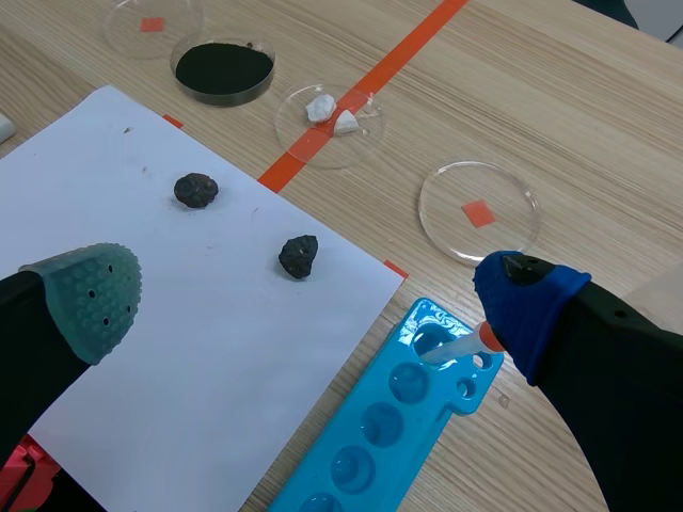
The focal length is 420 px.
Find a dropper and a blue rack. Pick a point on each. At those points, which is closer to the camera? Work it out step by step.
Dropper: at (470, 346), depth: about 17.0 cm
Blue rack: at (395, 428), depth: about 21.9 cm
Comparison: 17.0 < 21.9
Closer to the camera: dropper
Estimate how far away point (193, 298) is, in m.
0.269
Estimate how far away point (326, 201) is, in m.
0.308
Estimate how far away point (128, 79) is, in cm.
34.7
